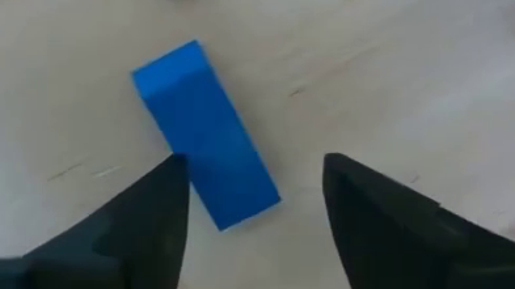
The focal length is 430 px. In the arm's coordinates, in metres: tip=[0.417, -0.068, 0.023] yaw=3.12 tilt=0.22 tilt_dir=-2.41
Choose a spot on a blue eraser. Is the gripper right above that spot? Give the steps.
Blue eraser: pixel (205, 132)
Spot straight below the gripper: (257, 171)
Gap right in the image ≈ -0.014 m
Gap up in the image ≈ 0.012 m
Image right, in the arm's axes = (cos(yaw), sin(yaw)) = (cos(3.12), sin(3.12)) = (-1.000, 0.022)
Image up, in the arm's axes = (-sin(yaw), cos(yaw)) = (-0.022, -1.000)
Move = gap right · image right + gap up · image up = -0.014 · (-1.000, 0.022) + 0.012 · (-0.022, -1.000) = (0.014, -0.012) m
Target = tip + move = (0.417, -0.068) + (0.014, -0.012) = (0.431, -0.080) m
Distance to move = √(0.014² + (-0.012)²) = 0.018 m
Lined up (within 0.02 m)? 0.018 < 0.02, so yes
